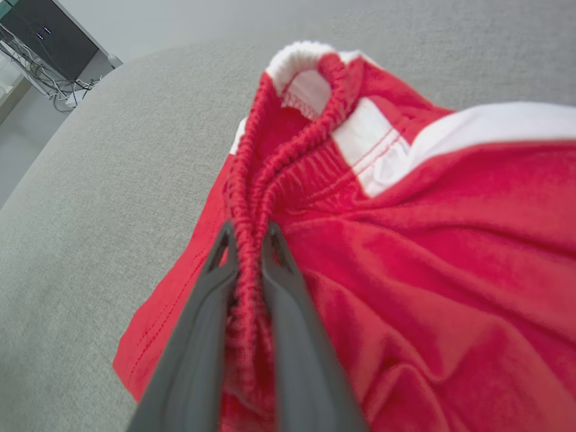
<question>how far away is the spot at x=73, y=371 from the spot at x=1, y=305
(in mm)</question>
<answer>137 millimeters</answer>
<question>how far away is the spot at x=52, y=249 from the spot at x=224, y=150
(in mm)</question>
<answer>184 millimeters</answer>
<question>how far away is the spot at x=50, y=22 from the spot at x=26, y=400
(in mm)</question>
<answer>2504 millimeters</answer>
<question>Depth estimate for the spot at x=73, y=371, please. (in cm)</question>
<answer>17.3 centimeters</answer>
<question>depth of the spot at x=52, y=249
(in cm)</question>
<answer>24.0 centimeters</answer>
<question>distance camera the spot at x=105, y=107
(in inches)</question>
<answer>13.7 inches</answer>
